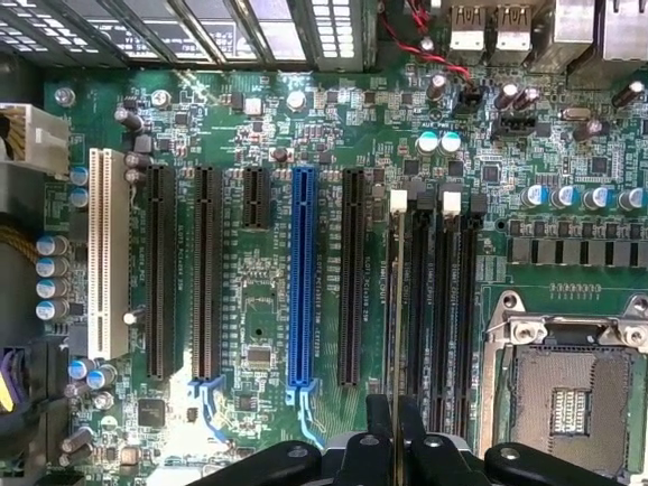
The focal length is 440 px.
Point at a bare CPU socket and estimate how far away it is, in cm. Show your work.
Location: (571, 391)
Endpoints: (512, 397), (627, 412)
Apparent size = sqrt((627 - 512)**2 + (412 - 397)**2) = 116 px
True size ~ 5.0 cm
Distance = focal length * true size / apparent size = 440 * 5.0 / 116 = 19.0 cm
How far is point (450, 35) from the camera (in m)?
0.17
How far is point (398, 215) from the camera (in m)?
0.18
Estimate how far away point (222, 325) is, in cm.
19.3
